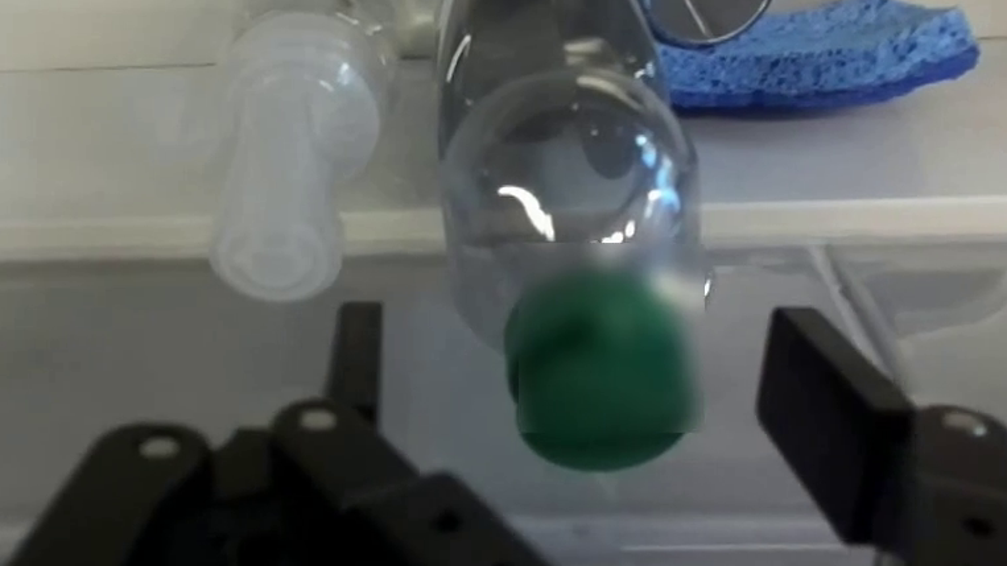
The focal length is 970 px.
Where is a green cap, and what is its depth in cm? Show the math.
Pixel: (601, 375)
Opposite edges: (580, 271), (620, 468)
Size in pixels = sqrt((620 - 580)^2 + (468 - 271)^2) = 201 px
Actual size: about 3.3 cm
Depth = focal length * actual size / size in pixels = 970 * 3.3 / 201 = 15.9 cm
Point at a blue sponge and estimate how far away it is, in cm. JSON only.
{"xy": [853, 52], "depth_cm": 29.1}
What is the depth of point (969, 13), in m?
0.351
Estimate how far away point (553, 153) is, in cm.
18.1
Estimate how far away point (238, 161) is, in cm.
20.5
